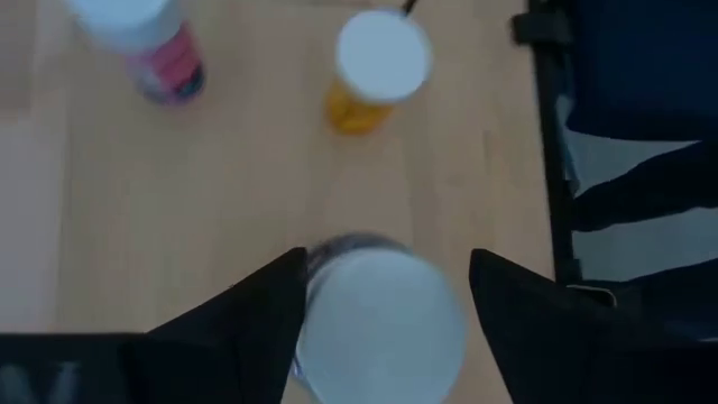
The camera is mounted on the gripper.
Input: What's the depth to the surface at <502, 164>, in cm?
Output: 30.6
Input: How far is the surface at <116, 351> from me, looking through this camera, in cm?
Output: 3.3
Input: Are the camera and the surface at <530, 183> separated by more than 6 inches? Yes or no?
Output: Yes
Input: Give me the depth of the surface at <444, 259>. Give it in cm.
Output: 28.2
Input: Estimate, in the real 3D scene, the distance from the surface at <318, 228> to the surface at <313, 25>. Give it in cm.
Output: 13.4
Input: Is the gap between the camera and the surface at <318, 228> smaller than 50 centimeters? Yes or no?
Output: Yes
